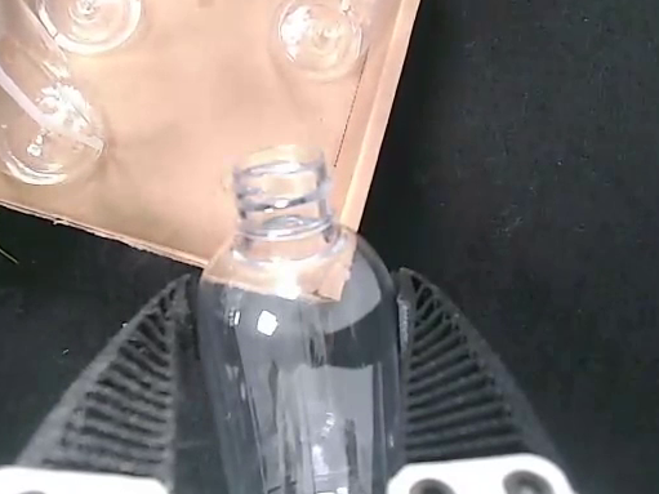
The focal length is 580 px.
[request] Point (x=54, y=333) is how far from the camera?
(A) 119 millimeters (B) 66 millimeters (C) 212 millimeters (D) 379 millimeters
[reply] C
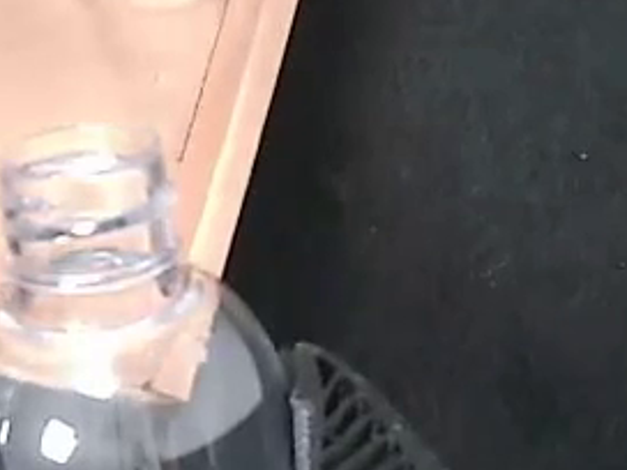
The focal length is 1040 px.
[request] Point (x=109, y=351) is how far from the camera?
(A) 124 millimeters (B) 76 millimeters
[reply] A
